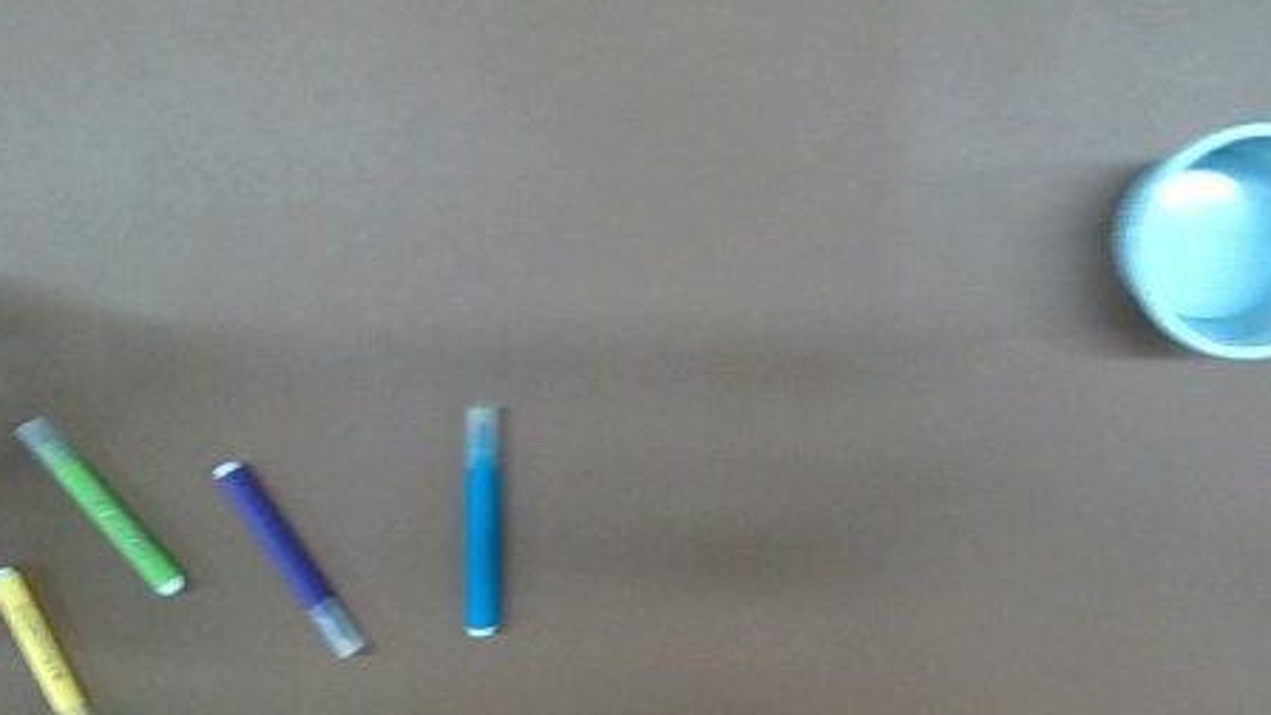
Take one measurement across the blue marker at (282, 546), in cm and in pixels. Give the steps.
Physical span ≈ 13.2 cm
Endpoints: (226, 464), (356, 654)
Span in the image = √((356 - 226)² + (654 - 464)²) = 230 px
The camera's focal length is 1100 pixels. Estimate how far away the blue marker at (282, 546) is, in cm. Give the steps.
Distance = focal length · physical span / span in the image = 1100 · 13.2 / 230 = 63.1 cm
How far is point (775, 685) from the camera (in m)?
0.61
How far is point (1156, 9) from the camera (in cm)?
49.3
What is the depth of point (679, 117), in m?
0.55
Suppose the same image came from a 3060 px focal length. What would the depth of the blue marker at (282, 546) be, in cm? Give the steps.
Distance = focal length · physical span / span in the image = 3060 · 13.2 / 230 = 175.6 cm
